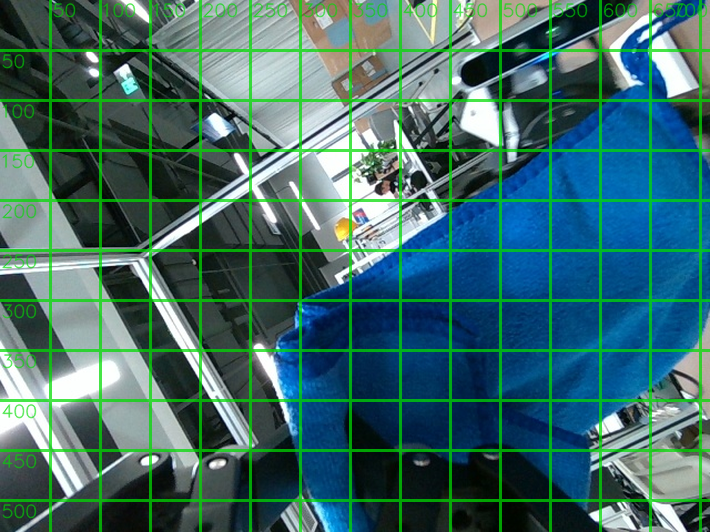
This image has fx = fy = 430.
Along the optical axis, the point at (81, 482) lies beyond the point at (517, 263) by sixty-two centimetres.
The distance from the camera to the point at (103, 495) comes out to nine centimetres.
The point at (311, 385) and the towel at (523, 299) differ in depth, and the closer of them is the point at (311, 385).
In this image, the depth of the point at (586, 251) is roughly fifteen centimetres.
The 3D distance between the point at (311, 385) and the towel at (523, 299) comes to eight centimetres.
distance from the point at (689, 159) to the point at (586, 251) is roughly five centimetres
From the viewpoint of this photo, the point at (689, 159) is fourteen centimetres away.
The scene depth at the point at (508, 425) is fifteen centimetres.
